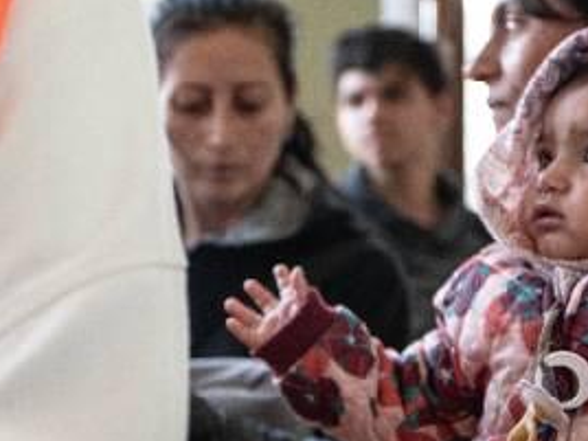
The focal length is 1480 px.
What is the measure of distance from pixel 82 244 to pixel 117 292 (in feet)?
0.10

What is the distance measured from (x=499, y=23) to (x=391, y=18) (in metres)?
3.78

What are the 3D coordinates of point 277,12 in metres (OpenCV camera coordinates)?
(-0.03, -0.33, 2.35)

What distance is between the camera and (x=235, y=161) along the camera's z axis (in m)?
2.19

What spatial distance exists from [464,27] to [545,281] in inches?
166

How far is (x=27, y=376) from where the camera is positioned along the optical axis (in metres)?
0.76

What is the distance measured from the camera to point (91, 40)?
820 millimetres

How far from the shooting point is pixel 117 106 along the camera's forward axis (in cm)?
82

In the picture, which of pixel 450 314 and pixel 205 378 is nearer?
pixel 450 314

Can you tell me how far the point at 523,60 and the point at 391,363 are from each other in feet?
1.20

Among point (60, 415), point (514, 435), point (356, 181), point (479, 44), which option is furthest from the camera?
point (356, 181)

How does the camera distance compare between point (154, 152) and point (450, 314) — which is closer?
point (154, 152)

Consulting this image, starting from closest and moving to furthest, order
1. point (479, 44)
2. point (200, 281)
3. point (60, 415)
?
point (60, 415) < point (479, 44) < point (200, 281)

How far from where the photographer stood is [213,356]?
6.45 ft

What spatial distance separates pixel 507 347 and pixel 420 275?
2.31m

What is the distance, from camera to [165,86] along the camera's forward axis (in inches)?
88.8

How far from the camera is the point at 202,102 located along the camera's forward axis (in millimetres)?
2230

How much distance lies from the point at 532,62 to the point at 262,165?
691 millimetres

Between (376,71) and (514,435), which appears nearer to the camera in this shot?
(514,435)

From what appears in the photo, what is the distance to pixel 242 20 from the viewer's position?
2272mm

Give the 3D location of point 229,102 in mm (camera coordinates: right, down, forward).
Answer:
(-97, -178, 2215)

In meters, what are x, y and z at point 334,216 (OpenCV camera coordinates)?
(0.06, -0.01, 2.17)

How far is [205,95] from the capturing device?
7.31ft
